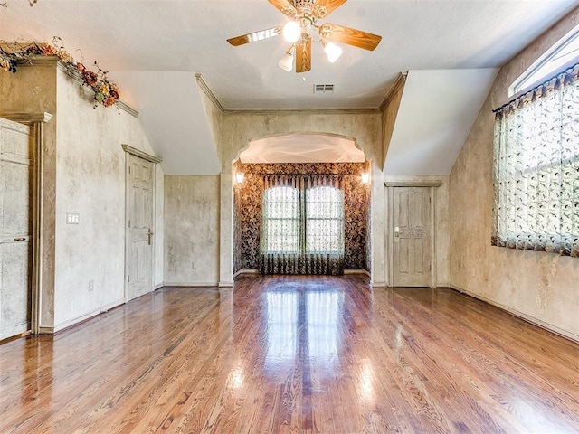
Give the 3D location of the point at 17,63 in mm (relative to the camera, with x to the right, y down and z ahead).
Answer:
(-2960, -1670, 3580)

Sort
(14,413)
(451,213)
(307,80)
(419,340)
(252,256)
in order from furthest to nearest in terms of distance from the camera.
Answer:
(252,256)
(451,213)
(307,80)
(419,340)
(14,413)

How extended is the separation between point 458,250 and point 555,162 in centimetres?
264

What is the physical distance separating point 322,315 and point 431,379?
6.31 ft

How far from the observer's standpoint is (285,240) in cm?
823

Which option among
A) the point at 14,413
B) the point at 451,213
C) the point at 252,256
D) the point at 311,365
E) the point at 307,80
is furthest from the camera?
the point at 252,256

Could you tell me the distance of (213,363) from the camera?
2.72 metres

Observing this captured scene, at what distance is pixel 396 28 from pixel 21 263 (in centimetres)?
475

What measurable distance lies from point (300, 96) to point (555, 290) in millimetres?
4315

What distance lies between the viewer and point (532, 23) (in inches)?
137

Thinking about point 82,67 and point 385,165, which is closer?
point 82,67

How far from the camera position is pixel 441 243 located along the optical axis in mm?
6152

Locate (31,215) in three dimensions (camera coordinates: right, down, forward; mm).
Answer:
(-2826, -15, 3598)

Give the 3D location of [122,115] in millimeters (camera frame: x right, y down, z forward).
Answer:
(-2509, -1530, 4941)

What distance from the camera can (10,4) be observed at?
10.4ft

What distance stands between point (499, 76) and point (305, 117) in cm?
304

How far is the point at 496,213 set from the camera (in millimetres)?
4504

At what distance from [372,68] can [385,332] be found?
344 cm

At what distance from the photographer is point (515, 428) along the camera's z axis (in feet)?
6.12

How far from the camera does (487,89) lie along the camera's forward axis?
4.84 metres

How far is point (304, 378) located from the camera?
247 centimetres

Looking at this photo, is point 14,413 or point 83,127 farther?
point 83,127

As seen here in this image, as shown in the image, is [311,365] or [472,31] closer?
[311,365]
